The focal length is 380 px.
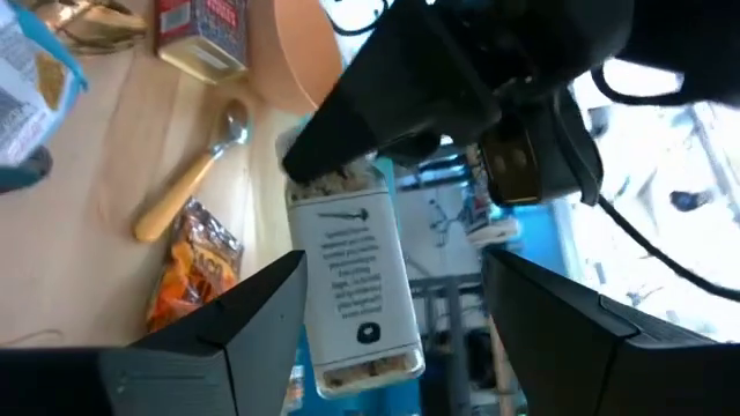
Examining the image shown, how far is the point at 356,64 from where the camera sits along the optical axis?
13.8cm

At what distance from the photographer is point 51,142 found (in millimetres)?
216

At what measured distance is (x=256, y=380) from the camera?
6.9 centimetres

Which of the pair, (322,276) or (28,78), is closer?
(322,276)

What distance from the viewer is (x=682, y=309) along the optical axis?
10.306ft

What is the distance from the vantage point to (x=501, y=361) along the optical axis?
9.133 feet

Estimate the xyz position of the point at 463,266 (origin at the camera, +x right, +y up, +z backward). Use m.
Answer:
(1.087, -0.703, -4.343)

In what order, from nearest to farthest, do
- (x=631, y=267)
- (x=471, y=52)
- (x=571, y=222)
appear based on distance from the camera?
(x=471, y=52) < (x=631, y=267) < (x=571, y=222)

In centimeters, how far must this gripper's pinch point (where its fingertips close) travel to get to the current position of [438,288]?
335.6

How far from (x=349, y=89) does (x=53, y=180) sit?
19.1cm

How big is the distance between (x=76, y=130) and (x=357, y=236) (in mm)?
204

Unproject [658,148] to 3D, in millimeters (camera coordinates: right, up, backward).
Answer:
(2623, 515, -3372)

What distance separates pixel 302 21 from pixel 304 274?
427mm

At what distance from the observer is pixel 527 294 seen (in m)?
0.08

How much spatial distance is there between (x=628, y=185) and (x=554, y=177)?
4356 mm

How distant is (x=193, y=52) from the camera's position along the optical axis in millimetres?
299

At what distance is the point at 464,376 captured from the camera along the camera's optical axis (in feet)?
8.91

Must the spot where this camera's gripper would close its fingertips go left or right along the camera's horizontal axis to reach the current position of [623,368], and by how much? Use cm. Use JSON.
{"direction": "right", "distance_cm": 2.8}

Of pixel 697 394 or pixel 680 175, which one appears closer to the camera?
pixel 697 394

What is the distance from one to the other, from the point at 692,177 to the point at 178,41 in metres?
3.94

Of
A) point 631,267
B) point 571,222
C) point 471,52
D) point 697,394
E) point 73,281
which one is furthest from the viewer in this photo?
point 571,222

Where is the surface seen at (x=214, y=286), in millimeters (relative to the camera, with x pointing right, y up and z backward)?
(-119, -62, -290)

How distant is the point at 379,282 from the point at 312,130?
63 mm

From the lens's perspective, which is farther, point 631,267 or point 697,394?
point 631,267

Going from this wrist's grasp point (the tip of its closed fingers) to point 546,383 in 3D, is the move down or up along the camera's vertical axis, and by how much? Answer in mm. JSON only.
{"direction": "down", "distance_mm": 18}

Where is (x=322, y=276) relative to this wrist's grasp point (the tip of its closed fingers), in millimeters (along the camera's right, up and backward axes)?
(-28, -8, -30)

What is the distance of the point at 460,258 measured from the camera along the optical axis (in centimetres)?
438.0
